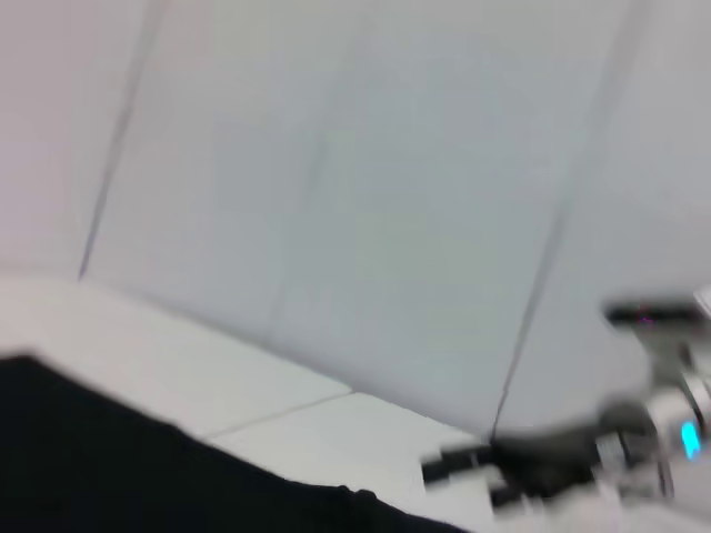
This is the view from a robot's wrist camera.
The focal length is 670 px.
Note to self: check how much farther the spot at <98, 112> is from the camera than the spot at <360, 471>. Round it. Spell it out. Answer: forty-one centimetres
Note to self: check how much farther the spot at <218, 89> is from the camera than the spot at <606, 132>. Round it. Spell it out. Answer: twenty centimetres
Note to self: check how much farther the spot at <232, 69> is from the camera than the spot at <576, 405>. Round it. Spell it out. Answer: eighteen centimetres
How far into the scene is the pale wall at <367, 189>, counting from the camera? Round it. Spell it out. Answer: ninety-five centimetres
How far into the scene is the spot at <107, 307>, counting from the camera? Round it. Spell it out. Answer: one hundred four centimetres
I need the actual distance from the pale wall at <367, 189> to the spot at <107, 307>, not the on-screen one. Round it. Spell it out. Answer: forty-four centimetres
